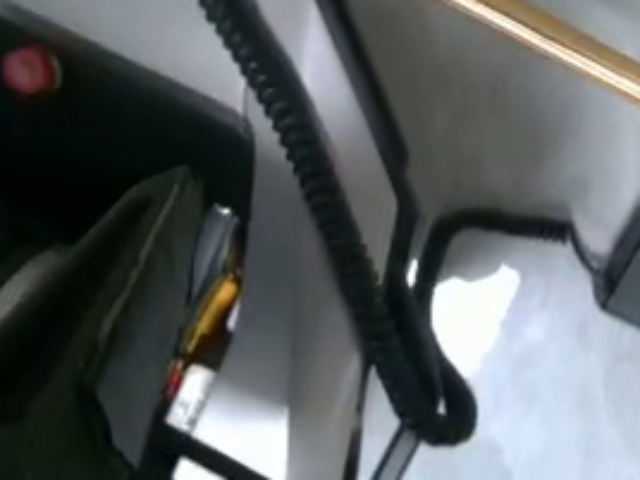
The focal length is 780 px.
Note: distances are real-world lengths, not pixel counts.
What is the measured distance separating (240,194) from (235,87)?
67mm

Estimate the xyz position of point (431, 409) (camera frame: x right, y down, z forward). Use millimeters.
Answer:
(77, 116, 528)

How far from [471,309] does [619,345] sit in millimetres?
156

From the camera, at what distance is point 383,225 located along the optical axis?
0.493 m

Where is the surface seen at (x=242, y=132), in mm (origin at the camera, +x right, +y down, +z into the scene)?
(-44, -64, 476)

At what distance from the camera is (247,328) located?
52.0 cm

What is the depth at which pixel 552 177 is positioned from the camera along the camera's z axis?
717mm

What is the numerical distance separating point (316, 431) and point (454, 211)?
0.950 feet

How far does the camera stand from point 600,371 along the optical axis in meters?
0.774

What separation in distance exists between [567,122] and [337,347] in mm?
330

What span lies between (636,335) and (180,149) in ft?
1.661

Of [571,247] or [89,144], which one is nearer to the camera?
[89,144]

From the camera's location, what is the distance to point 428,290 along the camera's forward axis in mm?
770

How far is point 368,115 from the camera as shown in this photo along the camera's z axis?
468 mm

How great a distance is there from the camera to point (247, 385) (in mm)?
535

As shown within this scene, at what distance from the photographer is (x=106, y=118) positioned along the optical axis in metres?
0.490

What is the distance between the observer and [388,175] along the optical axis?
0.483 m

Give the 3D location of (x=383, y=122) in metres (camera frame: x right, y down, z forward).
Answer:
(0.040, -0.071, 0.476)

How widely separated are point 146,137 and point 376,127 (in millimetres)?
138

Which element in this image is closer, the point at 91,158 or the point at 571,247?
the point at 91,158
